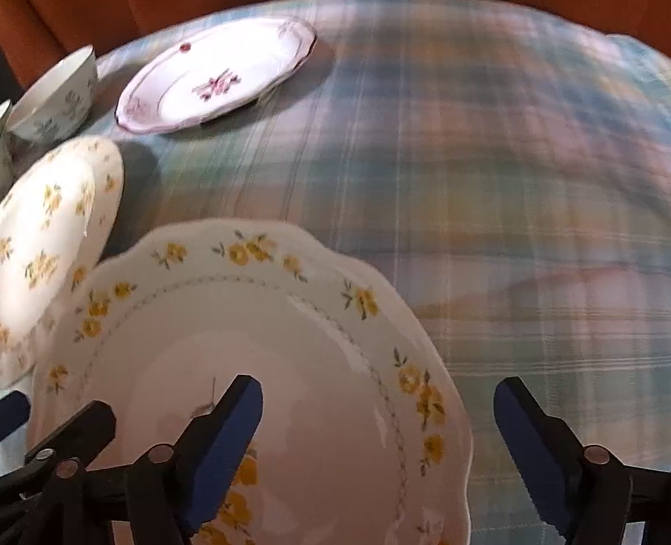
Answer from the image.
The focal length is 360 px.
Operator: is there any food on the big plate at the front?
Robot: no, there's no food on it.
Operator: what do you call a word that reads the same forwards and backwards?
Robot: it's called a palindrome.
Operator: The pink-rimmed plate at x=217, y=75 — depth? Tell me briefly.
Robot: The camera sees the pink-rimmed plate at x=217, y=75 at a depth of 27.4 cm.
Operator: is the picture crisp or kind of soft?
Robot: it's kind of soft, with fine details looking a bit smeared.
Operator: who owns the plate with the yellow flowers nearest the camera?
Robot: can't tell from the photo
